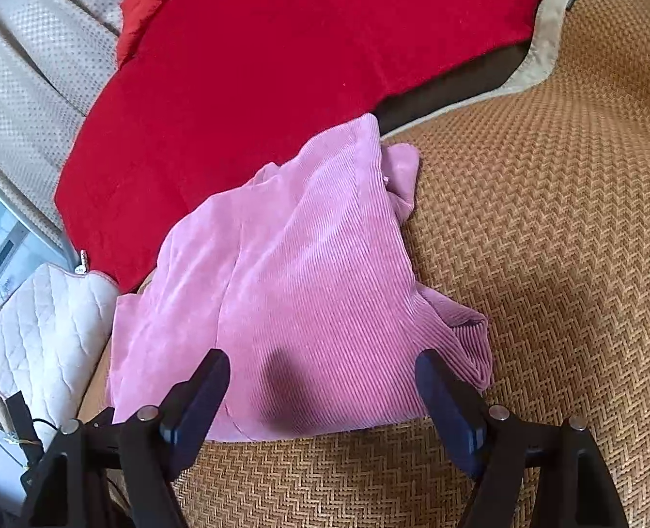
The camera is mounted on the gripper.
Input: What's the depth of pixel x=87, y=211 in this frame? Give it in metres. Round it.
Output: About 0.71 m.
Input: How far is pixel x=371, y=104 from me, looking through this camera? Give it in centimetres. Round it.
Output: Around 40 cm.
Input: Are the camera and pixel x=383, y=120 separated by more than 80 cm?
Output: no
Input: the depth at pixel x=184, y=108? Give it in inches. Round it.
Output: It's 19 in away.
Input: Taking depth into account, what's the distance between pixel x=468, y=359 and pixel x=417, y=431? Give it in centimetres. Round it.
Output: I'd say 5 cm.
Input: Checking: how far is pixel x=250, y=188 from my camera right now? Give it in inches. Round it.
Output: Depth: 13 in.
